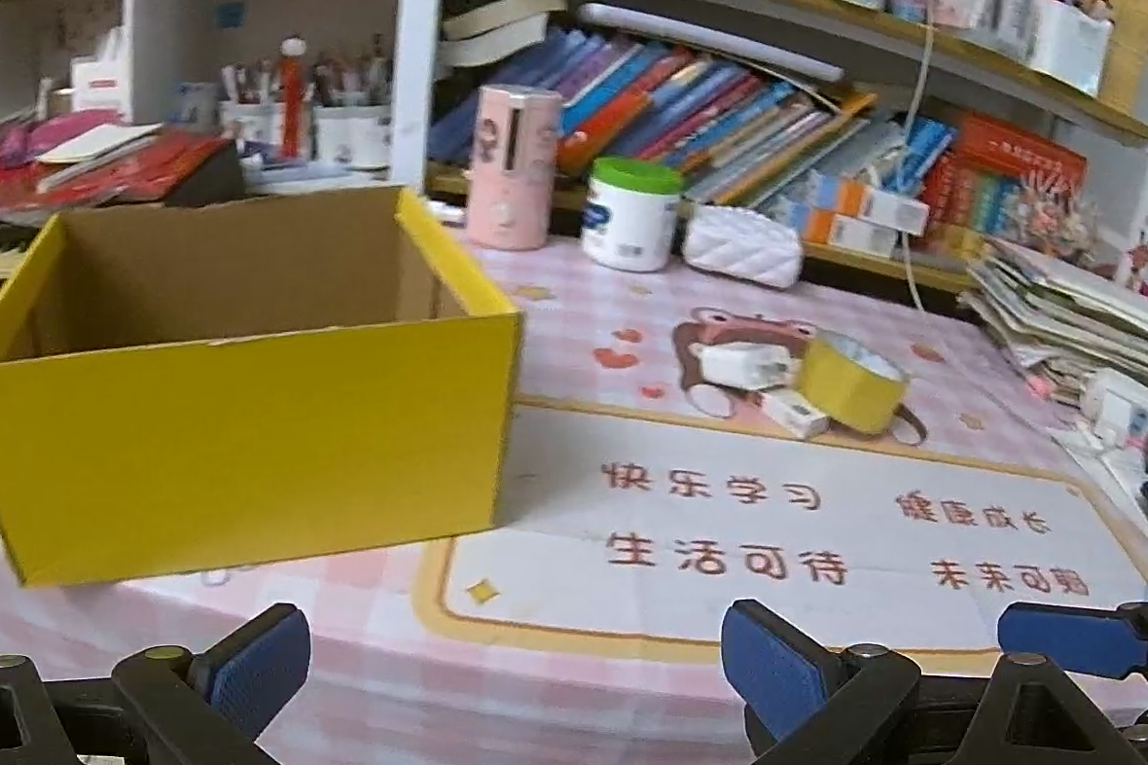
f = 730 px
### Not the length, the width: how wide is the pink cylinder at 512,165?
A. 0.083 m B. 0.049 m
A. 0.083 m

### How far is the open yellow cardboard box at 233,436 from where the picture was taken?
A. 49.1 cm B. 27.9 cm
B. 27.9 cm

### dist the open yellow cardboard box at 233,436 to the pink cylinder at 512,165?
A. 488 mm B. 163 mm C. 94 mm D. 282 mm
A. 488 mm

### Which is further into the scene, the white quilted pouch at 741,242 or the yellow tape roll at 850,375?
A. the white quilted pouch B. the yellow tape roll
A. the white quilted pouch

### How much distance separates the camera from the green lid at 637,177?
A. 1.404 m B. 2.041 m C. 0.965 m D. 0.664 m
D. 0.664 m

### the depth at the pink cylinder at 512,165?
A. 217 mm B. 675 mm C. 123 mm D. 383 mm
B. 675 mm

